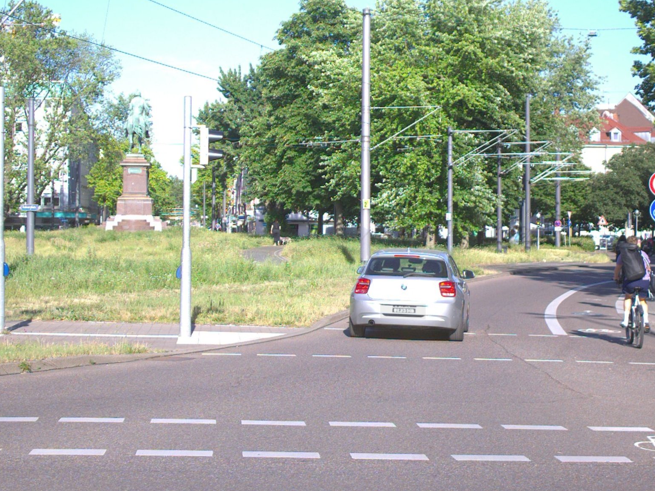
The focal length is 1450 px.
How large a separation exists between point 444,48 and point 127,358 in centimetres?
6202

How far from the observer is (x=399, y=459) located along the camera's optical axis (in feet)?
32.3

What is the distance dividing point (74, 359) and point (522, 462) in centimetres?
771

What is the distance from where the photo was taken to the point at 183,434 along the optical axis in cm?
1086

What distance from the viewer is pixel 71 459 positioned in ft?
31.2

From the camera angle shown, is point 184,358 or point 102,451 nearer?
point 102,451

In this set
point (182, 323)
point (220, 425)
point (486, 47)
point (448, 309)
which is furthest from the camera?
point (486, 47)

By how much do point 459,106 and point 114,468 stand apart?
7124 centimetres

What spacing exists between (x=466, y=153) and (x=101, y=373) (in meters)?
64.3

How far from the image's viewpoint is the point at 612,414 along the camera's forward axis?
1293 cm

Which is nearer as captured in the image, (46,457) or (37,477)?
(37,477)

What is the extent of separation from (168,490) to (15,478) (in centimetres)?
99

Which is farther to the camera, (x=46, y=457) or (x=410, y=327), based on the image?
(x=410, y=327)

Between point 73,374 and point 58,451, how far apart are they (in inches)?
233

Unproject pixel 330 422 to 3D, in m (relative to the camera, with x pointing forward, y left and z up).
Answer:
(11.83, -0.02, -1.43)

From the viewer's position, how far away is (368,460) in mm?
9772

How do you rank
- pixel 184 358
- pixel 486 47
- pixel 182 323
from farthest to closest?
1. pixel 486 47
2. pixel 182 323
3. pixel 184 358

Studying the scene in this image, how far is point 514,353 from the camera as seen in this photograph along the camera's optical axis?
20.5m

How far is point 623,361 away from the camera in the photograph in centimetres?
1984

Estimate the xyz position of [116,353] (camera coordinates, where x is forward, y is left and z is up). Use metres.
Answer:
(17.32, 2.51, -1.28)

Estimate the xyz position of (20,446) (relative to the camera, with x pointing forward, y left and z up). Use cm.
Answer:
(1002, 212, -138)

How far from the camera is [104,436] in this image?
10.6 meters

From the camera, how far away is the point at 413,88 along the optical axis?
77826 millimetres
